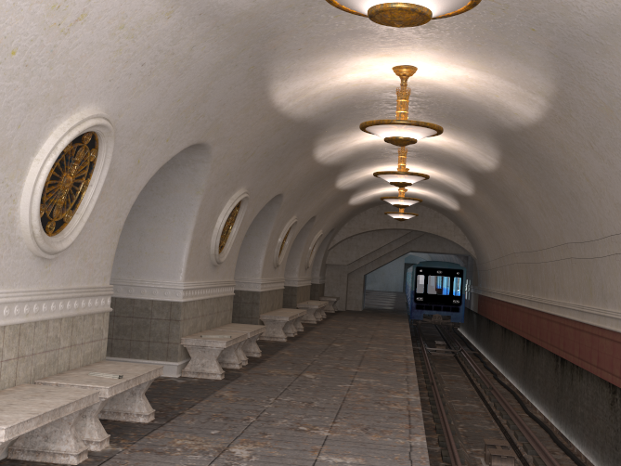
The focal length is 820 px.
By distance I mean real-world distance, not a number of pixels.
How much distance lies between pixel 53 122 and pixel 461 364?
20523 millimetres

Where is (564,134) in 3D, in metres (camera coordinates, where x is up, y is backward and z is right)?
(1.17, -9.72, 3.01)

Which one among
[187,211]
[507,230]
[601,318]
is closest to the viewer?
[187,211]

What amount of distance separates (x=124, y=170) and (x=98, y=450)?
8.35 feet

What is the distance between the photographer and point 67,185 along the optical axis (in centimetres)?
644

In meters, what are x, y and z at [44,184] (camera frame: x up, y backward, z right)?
(0.35, -5.93, -1.92)

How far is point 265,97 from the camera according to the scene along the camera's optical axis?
9.53 m

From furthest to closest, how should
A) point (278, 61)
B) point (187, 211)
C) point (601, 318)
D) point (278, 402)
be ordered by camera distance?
point (601, 318) > point (187, 211) > point (278, 402) > point (278, 61)

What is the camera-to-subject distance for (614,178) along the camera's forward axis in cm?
918

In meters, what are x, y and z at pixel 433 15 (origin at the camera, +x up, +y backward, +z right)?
(1.35, -5.09, 0.77)

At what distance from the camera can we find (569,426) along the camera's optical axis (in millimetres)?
13544

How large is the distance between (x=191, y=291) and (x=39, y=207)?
5.34 meters

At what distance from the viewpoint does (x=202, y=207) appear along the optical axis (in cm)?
1077

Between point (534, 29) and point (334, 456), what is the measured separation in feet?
13.5

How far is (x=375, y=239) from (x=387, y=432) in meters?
22.1

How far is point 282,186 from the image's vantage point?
48.6 feet

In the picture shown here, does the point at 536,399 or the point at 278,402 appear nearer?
the point at 278,402

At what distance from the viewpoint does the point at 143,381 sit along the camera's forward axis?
731 centimetres

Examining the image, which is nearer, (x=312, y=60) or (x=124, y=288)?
(x=312, y=60)

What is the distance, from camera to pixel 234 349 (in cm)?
1203

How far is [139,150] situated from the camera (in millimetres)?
7689

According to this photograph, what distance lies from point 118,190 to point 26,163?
1898 mm
